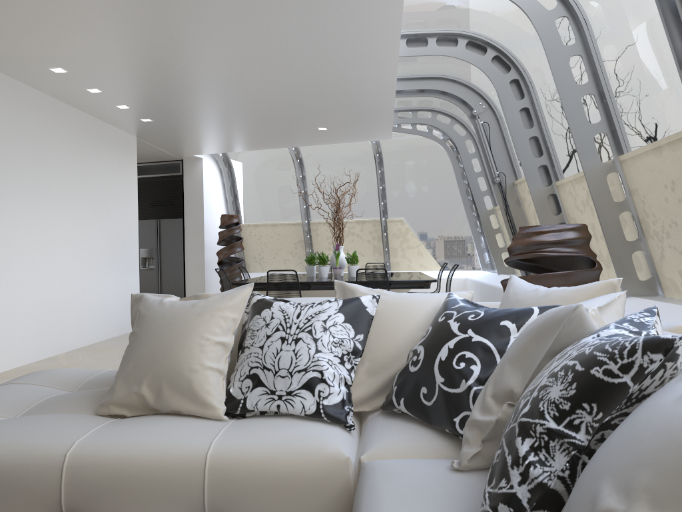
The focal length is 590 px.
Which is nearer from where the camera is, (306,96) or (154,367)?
(154,367)

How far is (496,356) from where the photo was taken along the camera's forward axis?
188 cm

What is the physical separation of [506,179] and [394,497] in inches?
248

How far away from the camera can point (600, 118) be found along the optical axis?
4.46 m

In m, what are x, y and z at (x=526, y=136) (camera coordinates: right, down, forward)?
(1.82, -1.17, 5.80)

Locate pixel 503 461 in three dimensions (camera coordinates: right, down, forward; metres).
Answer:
(0.33, 0.41, 1.19)

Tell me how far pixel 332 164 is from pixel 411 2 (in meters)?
6.08

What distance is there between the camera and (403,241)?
1112cm

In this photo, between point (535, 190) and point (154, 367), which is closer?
point (154, 367)

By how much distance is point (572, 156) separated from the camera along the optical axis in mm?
5264

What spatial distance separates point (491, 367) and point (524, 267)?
2.22 metres

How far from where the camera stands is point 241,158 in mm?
11557

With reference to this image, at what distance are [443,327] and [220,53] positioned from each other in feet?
13.5

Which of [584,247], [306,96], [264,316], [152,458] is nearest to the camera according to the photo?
[152,458]

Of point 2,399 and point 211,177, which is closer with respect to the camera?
point 2,399

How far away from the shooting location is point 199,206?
11.0m

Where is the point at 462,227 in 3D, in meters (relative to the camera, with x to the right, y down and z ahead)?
(2.22, -0.53, 10.77)

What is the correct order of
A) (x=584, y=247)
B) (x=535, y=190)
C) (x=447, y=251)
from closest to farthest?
1. (x=584, y=247)
2. (x=535, y=190)
3. (x=447, y=251)

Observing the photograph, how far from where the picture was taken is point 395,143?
416 inches

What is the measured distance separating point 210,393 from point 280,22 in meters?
3.40

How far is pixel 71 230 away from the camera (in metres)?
7.01

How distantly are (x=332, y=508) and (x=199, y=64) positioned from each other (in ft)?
15.7

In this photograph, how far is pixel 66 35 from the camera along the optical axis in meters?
4.83
